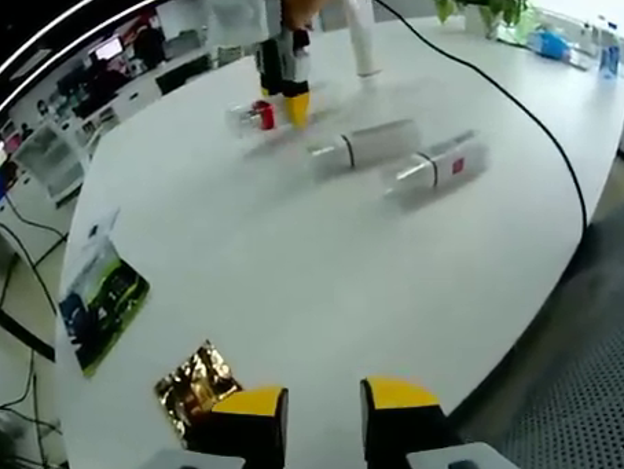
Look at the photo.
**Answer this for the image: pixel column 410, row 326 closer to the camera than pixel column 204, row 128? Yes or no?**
yes

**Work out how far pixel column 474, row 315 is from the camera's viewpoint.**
16.0cm

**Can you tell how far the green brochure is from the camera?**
24.2cm

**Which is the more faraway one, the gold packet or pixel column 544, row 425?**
the gold packet

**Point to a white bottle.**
column 362, row 46

